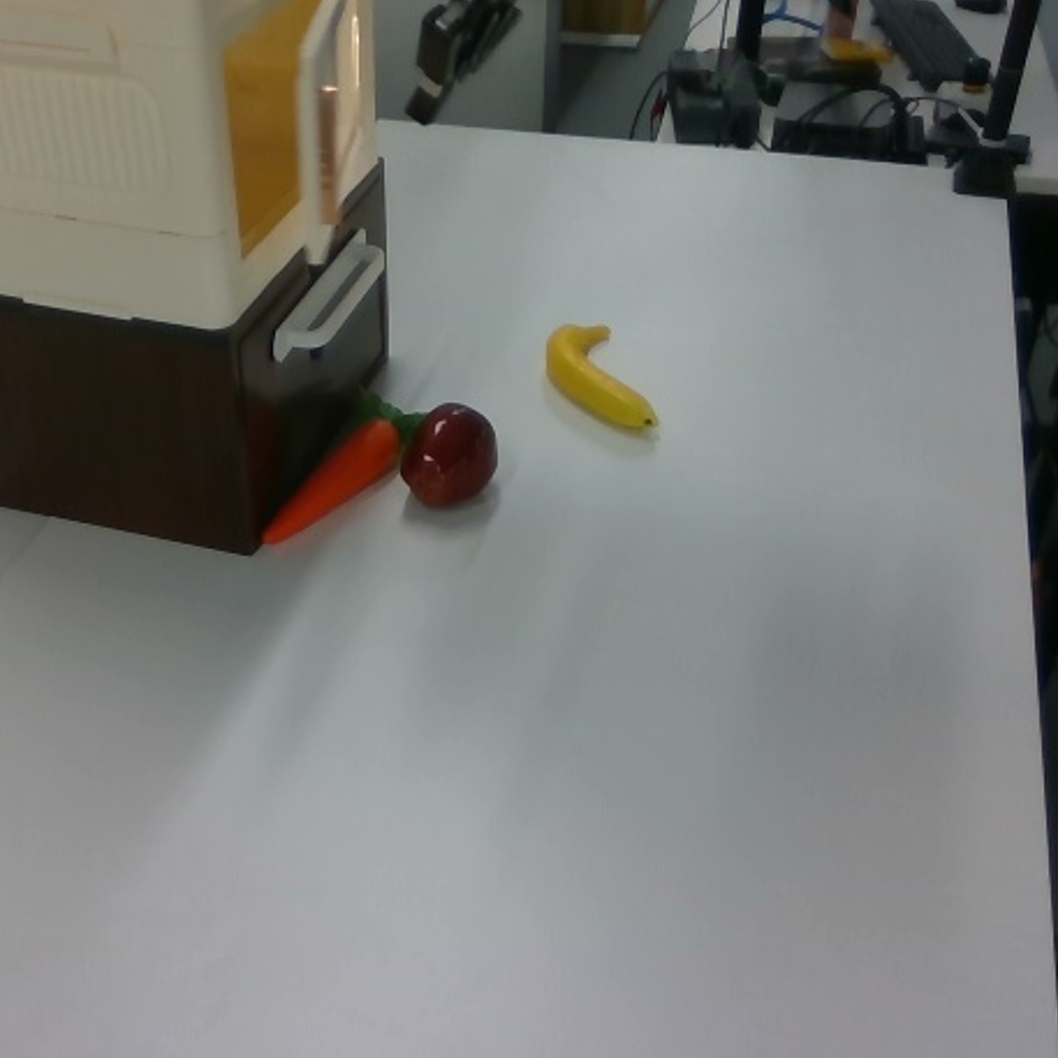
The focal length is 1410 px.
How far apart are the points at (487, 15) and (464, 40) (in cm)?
2.5
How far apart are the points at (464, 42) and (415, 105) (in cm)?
6.4
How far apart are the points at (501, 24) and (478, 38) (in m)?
0.026
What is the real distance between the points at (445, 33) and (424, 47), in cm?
3.0
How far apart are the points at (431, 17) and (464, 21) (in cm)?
2.9
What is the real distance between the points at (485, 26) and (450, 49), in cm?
3.7
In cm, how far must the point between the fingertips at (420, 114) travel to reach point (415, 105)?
1.8
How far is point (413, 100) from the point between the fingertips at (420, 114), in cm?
2.0
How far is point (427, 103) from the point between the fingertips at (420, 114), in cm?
2.3
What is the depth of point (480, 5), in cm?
99.4
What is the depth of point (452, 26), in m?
0.990
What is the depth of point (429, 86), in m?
1.063
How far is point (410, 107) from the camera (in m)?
1.076
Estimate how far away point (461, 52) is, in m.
1.035
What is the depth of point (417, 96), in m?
1.068
